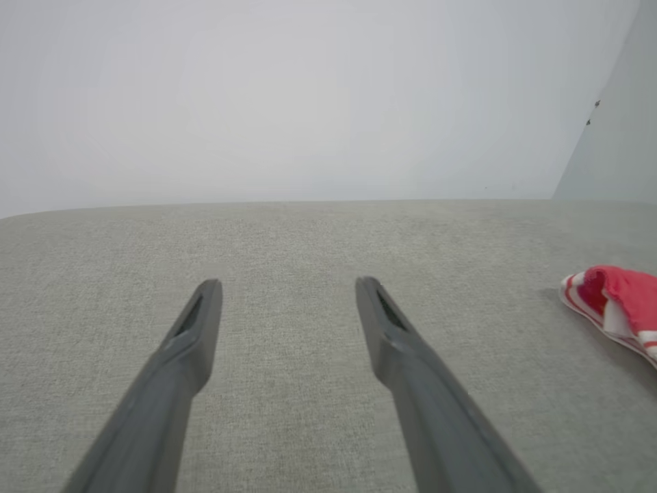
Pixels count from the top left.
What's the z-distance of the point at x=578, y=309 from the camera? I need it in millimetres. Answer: 291
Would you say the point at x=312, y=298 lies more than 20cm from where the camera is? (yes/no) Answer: Yes.
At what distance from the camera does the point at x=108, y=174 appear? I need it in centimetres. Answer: 54.6
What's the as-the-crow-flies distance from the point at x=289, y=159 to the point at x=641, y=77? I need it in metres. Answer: 0.730
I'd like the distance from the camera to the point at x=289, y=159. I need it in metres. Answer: 0.613
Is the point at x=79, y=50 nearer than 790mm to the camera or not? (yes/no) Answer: Yes.
